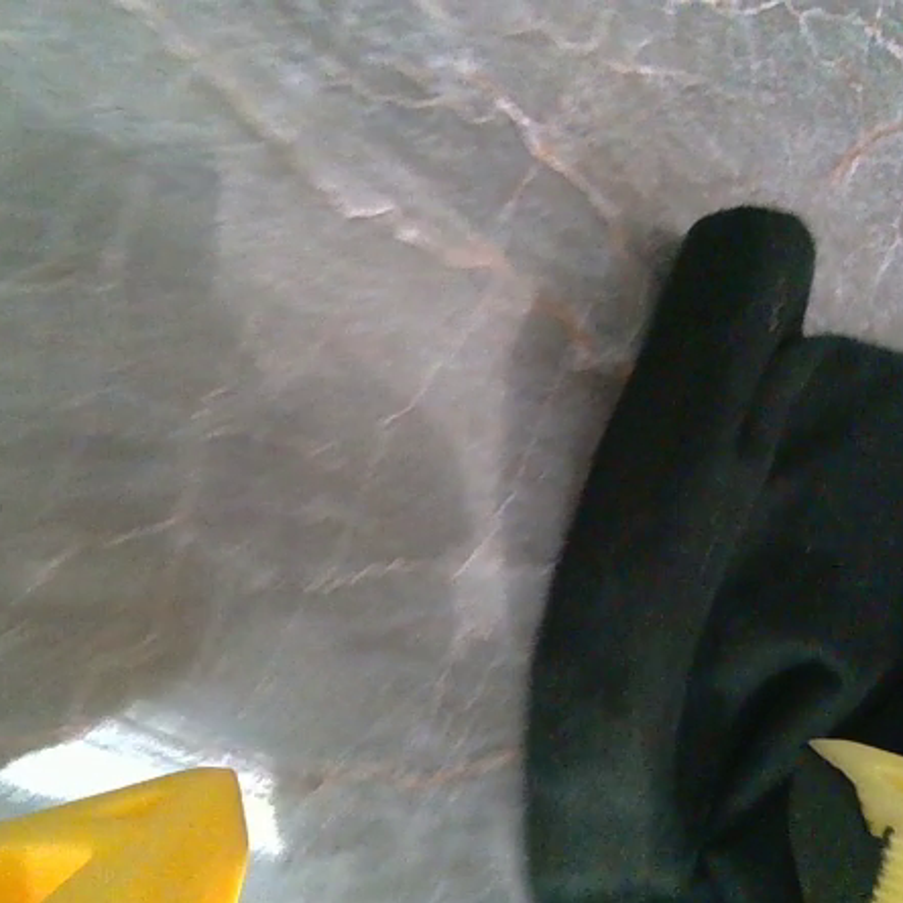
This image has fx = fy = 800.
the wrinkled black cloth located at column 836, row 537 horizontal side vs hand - right
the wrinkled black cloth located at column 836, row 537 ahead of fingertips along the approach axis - 5.6 centimetres
